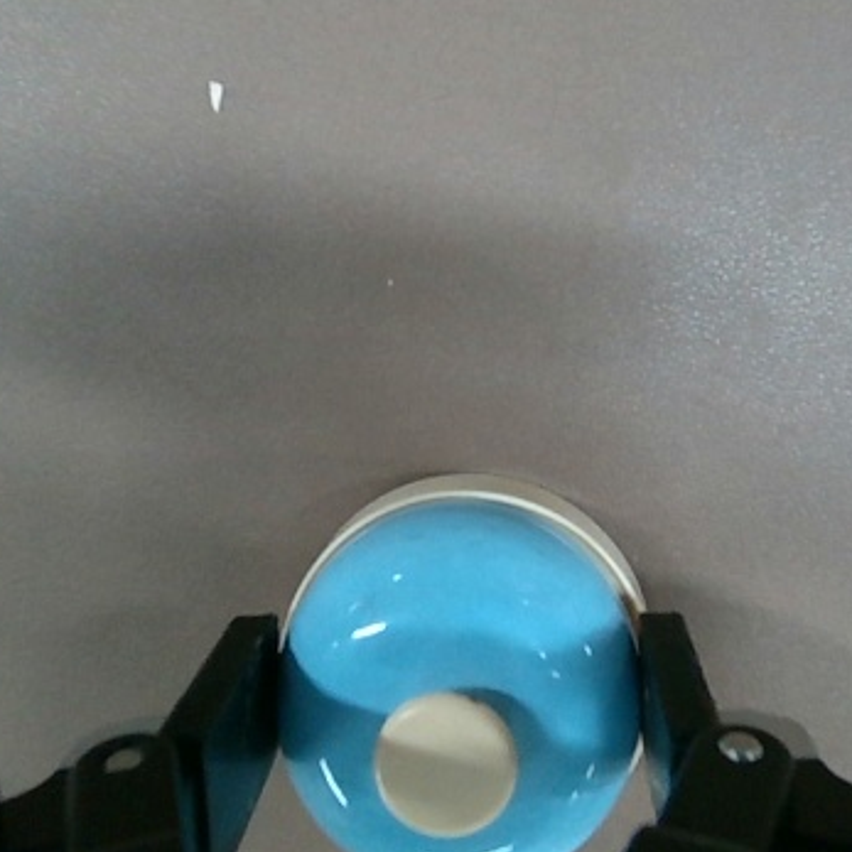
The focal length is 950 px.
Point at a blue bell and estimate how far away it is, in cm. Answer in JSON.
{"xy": [457, 713], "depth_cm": 12.8}
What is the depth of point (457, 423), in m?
0.17
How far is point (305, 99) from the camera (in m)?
0.17
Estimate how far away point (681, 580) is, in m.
0.17
